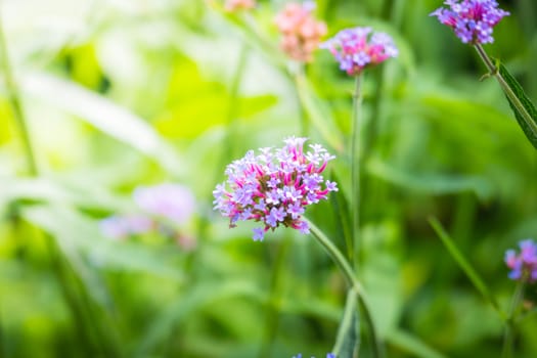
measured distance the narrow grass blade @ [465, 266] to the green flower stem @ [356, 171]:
2 inches
